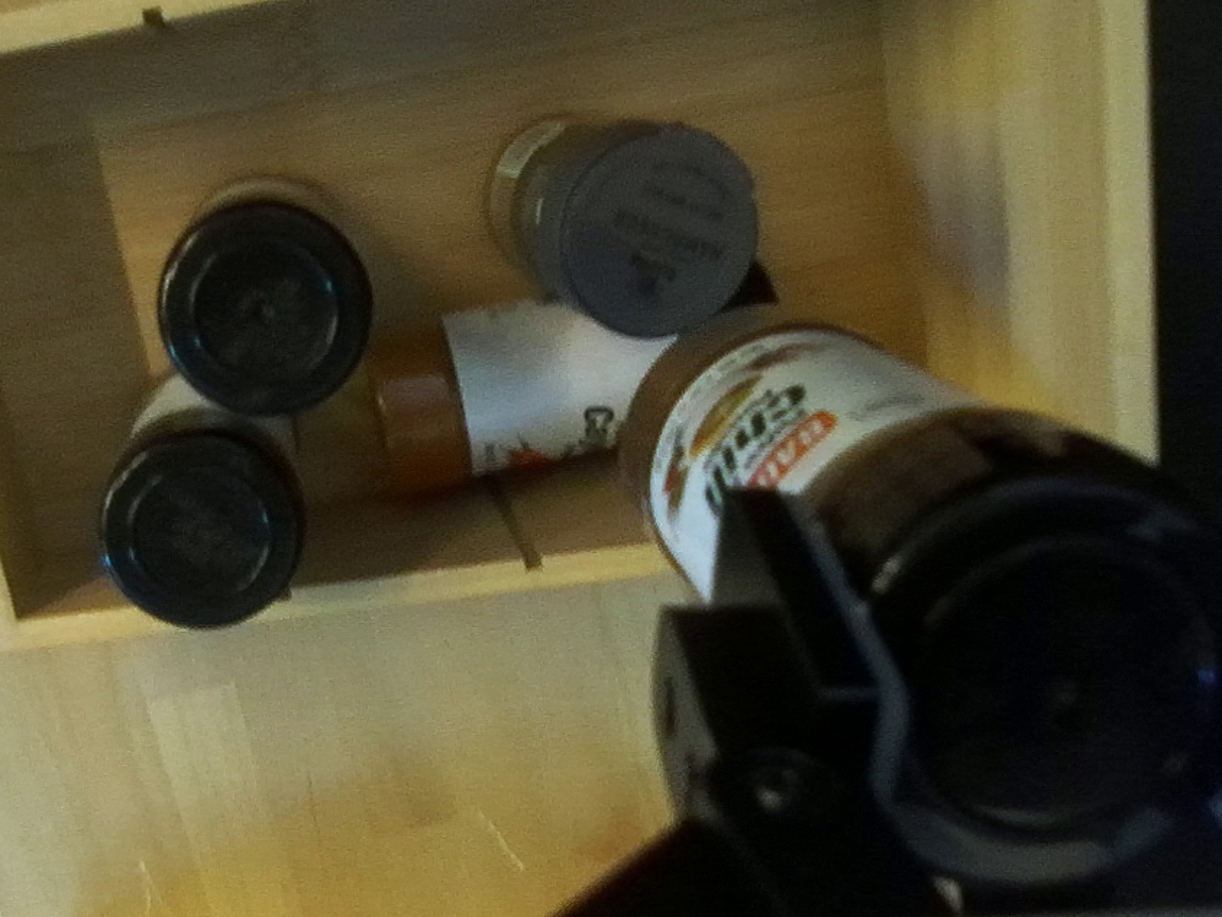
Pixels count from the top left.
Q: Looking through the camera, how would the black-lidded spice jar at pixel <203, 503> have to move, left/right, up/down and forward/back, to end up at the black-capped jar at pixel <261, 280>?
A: 0.014 meters to the right, 0.045 meters up and 0.012 meters back
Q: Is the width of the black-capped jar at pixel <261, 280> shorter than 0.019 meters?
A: No
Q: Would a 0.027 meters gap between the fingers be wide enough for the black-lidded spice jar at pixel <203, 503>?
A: No
